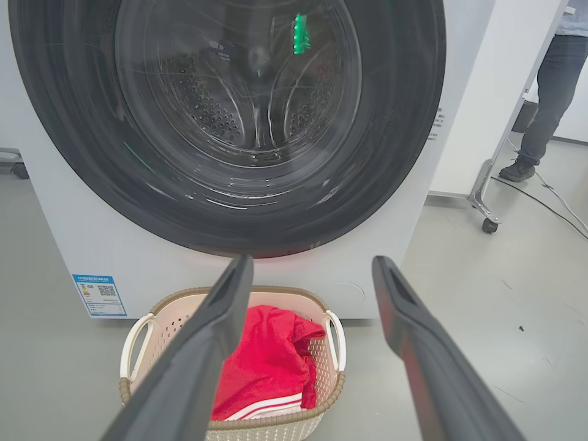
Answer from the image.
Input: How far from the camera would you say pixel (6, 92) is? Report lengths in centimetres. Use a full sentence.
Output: The distance between the lens and pixel (6, 92) is 37.9cm.
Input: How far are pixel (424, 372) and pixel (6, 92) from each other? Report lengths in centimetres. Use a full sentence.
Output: The direct distance between pixel (424, 372) and pixel (6, 92) works out to 52.8cm.
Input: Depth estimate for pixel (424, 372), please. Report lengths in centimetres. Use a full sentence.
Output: The distance between the lens and pixel (424, 372) is 6.2cm.
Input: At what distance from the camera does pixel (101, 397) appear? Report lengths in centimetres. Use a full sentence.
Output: In this image, the depth of pixel (101, 397) is roughly 48.0cm.
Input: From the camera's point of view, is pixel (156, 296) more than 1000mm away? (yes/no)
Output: No.
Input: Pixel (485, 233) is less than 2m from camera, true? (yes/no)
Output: Yes.
